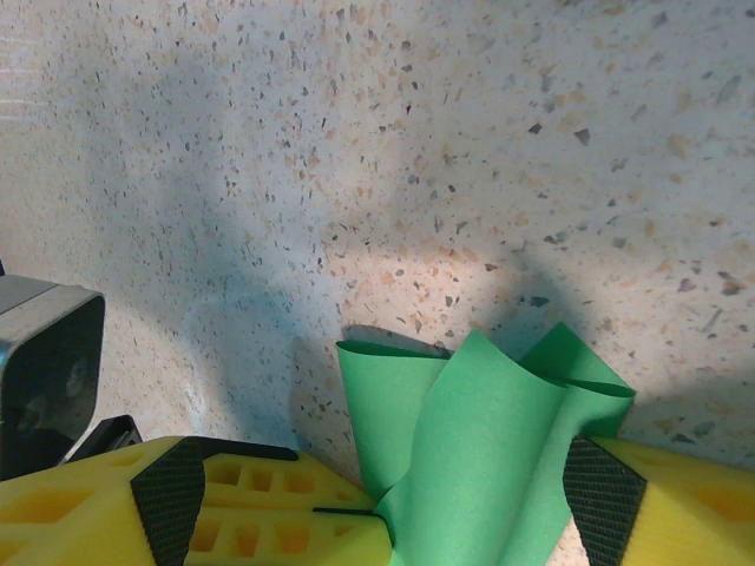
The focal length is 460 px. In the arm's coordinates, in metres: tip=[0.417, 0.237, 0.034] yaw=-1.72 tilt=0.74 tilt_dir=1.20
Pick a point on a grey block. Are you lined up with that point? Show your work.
Grey block: at (41, 367)
Where the gripper would land, going straight down: (425, 429)
Error right in the image ≈ -0.059 m
Error up in the image ≈ 0.016 m
Image right, in the arm's axes = (cos(yaw), sin(yaw)) = (cos(-1.72), sin(-1.72)) = (-0.149, -0.989)
Image up, in the arm's axes = (-sin(yaw), cos(yaw)) = (0.989, -0.149)
Move = error right × image right + error up × image up = -0.059 × (-0.149, -0.989) + 0.016 × (0.989, -0.149) = (0.025, 0.056) m
Goal = tip + move = (0.417, 0.237) + (0.025, 0.056) = (0.442, 0.293) m
Distance to move = √(0.025² + 0.056²) = 0.061 m
Lined up (within 0.02 m)? 0.061 ≥ 0.02, so no
